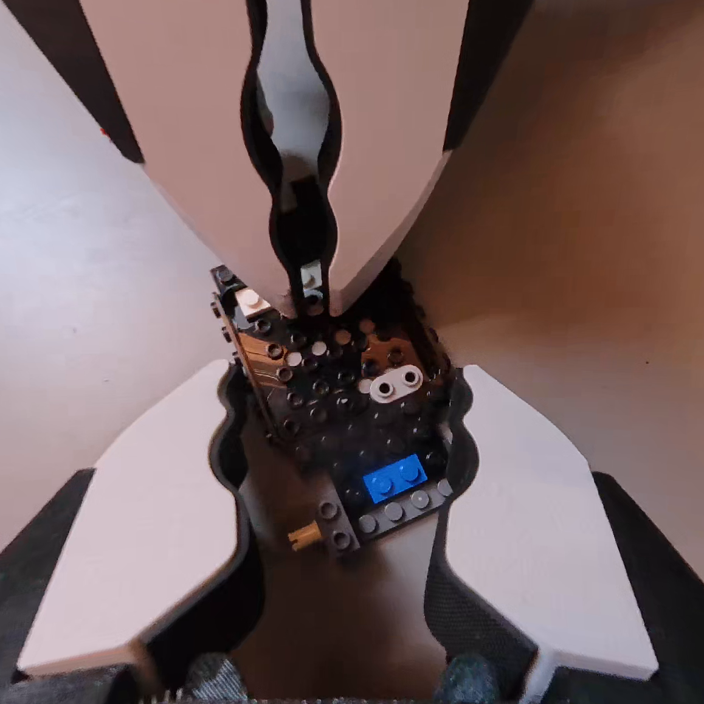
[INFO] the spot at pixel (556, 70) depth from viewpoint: 7.0 inches
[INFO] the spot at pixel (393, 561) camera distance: 5.2 inches
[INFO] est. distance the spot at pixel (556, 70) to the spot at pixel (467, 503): 6.4 inches
